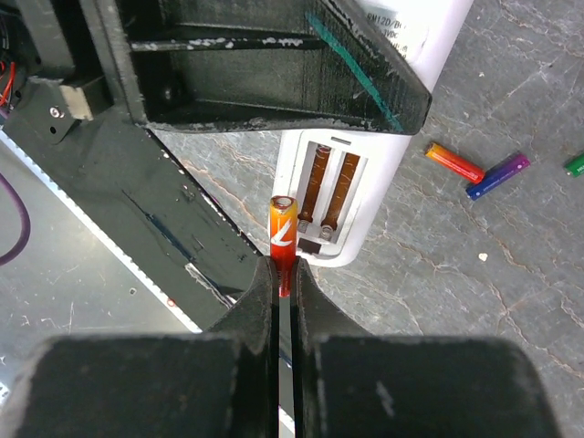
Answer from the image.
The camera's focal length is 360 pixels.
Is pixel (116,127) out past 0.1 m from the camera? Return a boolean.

true

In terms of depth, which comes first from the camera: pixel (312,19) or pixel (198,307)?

pixel (312,19)

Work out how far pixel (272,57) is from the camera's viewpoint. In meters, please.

approx. 0.097 m

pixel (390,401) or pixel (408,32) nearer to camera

pixel (390,401)

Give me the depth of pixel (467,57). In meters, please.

approx. 0.231 m

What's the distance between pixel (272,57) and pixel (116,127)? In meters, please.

approx. 0.258 m

